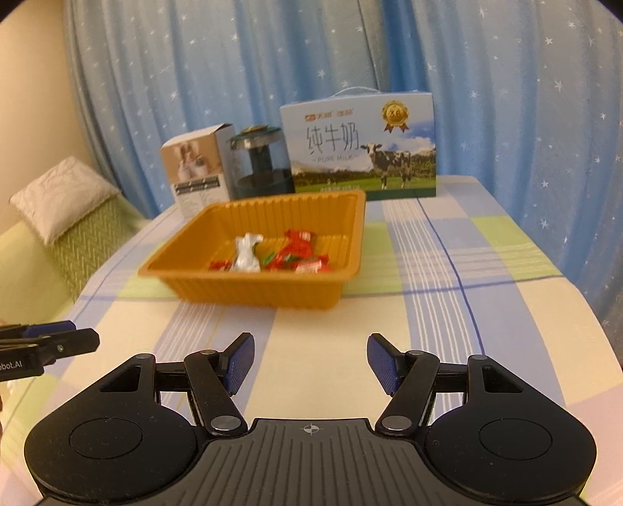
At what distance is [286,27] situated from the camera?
58.5cm

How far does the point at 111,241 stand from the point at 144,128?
505 mm

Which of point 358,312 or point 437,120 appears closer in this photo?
point 358,312

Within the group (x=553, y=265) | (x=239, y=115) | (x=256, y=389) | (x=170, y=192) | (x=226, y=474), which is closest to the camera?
(x=226, y=474)

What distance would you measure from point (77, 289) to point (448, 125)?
1.430 metres

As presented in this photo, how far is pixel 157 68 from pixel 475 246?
1.141 meters

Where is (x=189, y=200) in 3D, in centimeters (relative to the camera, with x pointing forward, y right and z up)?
(58.1, -26.4, 14.9)

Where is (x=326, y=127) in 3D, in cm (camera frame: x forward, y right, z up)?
(46.9, 2.7, 25.0)

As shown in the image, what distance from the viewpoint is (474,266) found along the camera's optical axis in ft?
1.097

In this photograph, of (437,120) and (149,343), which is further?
(437,120)

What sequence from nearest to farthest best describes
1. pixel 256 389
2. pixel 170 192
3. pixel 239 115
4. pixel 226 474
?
pixel 226 474 → pixel 256 389 → pixel 239 115 → pixel 170 192

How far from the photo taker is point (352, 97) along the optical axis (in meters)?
0.433

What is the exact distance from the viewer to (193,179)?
55.3cm

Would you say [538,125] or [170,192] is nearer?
[538,125]

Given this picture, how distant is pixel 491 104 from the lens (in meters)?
0.499

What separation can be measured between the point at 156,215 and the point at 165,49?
832 millimetres

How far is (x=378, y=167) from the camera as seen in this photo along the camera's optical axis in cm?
49.9

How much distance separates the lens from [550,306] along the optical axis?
251 millimetres

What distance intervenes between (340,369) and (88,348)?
0.720 feet

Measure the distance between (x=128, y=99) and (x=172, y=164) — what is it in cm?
81.5

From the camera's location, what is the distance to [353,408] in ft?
0.731

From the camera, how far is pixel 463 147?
0.599 m

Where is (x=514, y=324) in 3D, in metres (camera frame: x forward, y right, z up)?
(0.249, 0.215, -0.059)
